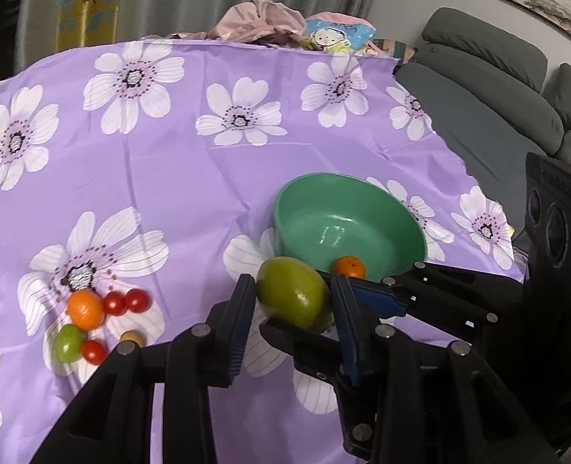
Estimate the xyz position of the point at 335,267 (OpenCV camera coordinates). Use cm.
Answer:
(6.2, 4.5, 31.7)

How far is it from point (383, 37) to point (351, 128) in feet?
2.687

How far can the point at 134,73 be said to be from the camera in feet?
1.356

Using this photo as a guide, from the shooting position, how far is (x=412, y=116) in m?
0.680

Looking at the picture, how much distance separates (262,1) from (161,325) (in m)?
0.758

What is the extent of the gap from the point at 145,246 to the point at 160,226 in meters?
0.051

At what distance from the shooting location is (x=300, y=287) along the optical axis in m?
0.135

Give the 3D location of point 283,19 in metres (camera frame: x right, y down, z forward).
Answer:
(-0.012, -0.539, 0.489)

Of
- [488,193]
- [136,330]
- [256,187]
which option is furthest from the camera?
[488,193]

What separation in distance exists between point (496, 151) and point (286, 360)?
78.7 centimetres

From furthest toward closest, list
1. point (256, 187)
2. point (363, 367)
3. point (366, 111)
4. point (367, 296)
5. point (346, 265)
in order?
point (366, 111) > point (256, 187) > point (346, 265) > point (367, 296) > point (363, 367)

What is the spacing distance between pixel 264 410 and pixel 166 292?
165mm

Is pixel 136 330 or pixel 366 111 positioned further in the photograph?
pixel 366 111

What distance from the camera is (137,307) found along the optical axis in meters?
0.234

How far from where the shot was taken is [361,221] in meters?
0.388

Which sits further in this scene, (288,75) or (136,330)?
(288,75)

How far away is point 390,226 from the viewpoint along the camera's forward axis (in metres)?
0.368

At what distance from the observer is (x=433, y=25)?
0.671 metres

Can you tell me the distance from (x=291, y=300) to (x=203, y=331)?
0.059m

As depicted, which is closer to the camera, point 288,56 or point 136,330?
point 136,330

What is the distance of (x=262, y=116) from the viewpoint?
0.632 meters

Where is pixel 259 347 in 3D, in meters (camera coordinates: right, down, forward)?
(-0.027, 0.118, 0.243)

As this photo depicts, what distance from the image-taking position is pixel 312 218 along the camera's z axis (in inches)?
14.85
